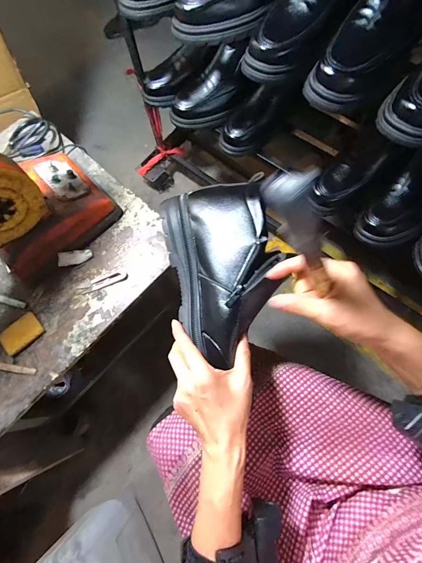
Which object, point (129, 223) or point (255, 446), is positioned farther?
point (129, 223)

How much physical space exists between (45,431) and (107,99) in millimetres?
1274

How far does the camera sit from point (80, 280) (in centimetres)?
56.4

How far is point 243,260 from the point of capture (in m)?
0.34

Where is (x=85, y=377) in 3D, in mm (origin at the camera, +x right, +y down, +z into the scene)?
(-373, 282, 842)

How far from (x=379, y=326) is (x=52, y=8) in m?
2.41

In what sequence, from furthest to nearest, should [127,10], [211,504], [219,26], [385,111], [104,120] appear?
1. [104,120]
2. [127,10]
3. [219,26]
4. [385,111]
5. [211,504]

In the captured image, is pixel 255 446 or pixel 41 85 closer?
pixel 255 446

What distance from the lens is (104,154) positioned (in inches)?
46.98

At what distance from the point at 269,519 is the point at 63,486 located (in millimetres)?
761

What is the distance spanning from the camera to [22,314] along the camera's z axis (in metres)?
0.55

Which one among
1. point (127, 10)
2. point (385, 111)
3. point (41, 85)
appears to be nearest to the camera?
point (385, 111)

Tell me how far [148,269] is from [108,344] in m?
0.46

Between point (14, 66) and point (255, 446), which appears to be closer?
point (255, 446)

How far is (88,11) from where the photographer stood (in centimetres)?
170.0

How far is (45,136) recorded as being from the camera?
65.7 cm

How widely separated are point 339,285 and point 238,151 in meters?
0.51

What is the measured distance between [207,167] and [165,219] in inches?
33.43

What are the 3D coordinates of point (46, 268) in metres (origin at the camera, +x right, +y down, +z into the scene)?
(-0.322, -0.026, 0.551)

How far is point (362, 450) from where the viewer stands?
0.38m

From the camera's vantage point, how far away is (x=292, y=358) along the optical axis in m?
0.95

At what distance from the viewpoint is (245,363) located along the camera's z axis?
32.2cm

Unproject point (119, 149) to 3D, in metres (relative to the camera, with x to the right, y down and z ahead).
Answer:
(-0.388, -0.557, 1.189)
